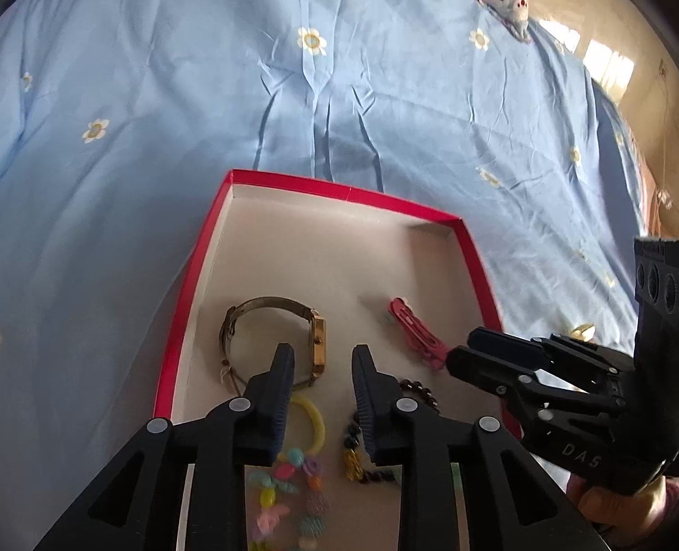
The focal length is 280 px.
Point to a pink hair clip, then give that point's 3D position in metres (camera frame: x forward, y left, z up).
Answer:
[418,333], at (0.178, -0.053, -0.038)

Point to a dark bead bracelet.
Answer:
[418,389]

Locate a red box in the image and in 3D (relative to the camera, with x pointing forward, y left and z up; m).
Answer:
[187, 297], at (0.133, 0.082, -0.012)

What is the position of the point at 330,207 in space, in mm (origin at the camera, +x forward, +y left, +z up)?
(222, 7, 56)

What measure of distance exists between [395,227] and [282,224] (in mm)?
98

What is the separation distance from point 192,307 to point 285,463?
0.328 ft

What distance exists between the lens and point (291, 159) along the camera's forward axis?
0.30 m

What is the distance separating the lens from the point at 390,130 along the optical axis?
13.77 inches

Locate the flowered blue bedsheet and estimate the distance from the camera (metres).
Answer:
(290, 122), 0.314 metres

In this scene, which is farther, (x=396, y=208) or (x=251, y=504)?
(x=396, y=208)

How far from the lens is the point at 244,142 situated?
0.960 ft

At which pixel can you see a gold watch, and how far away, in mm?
(319, 347), 143 mm

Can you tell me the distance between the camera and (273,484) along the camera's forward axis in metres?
0.11

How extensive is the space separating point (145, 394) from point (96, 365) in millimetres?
43

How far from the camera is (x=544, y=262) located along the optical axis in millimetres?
279

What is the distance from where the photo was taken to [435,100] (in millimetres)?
364

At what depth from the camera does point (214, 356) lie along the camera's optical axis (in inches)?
5.53

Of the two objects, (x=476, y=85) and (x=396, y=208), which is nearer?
(x=396, y=208)

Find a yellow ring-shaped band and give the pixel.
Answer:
(315, 418)

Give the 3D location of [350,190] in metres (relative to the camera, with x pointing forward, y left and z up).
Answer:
(0.216, -0.010, 0.068)

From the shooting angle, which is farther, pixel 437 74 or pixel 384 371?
pixel 437 74

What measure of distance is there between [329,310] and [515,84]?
56.3cm

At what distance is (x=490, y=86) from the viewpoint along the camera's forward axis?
363 mm
